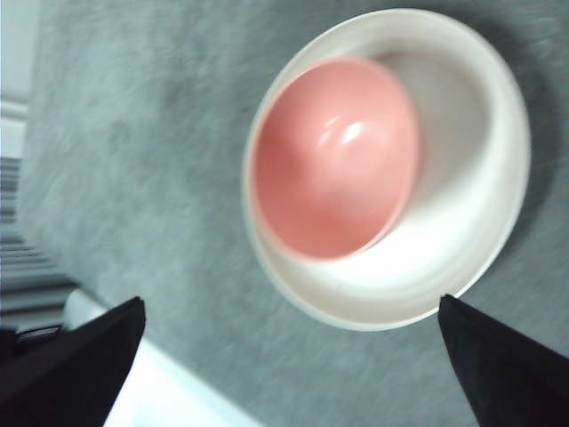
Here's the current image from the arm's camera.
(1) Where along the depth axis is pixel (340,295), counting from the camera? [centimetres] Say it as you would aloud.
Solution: twenty-nine centimetres
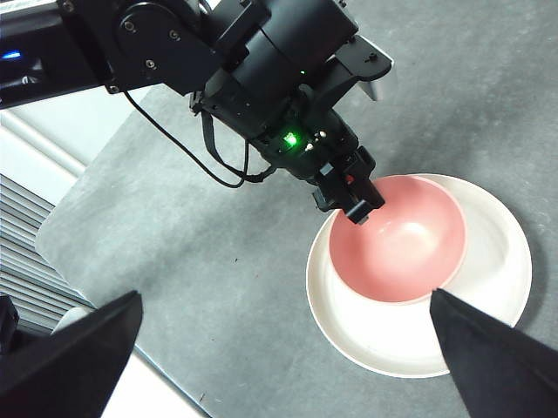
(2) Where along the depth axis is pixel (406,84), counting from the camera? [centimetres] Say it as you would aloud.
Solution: fifty-two centimetres
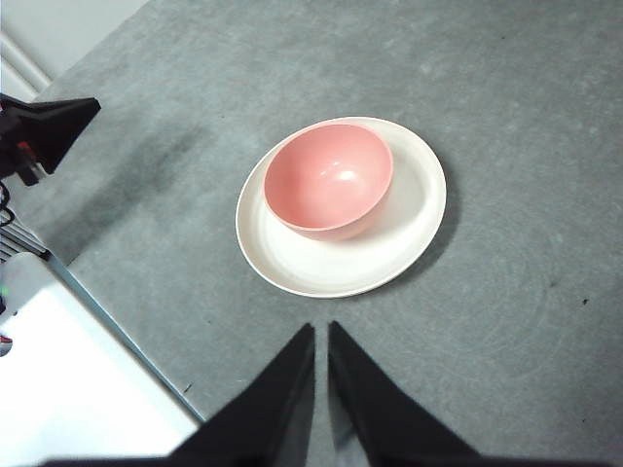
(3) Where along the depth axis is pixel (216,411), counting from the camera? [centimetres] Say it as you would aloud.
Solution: thirty-seven centimetres
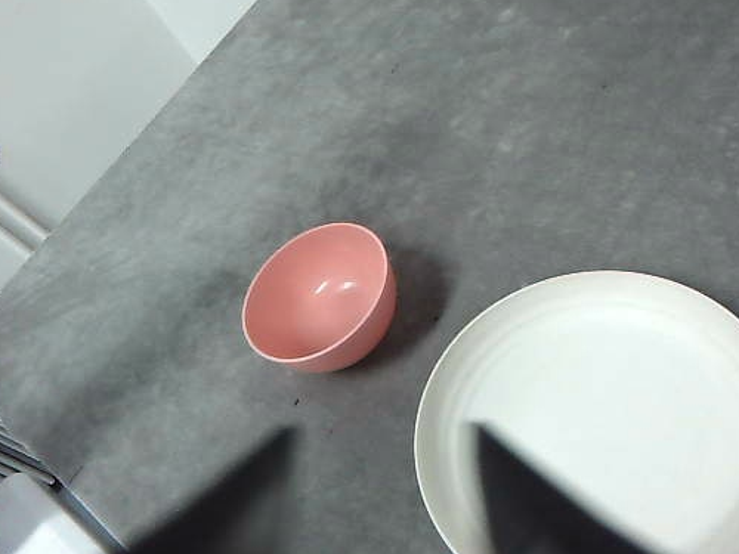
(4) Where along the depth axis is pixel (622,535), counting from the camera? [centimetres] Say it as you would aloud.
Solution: thirty-five centimetres
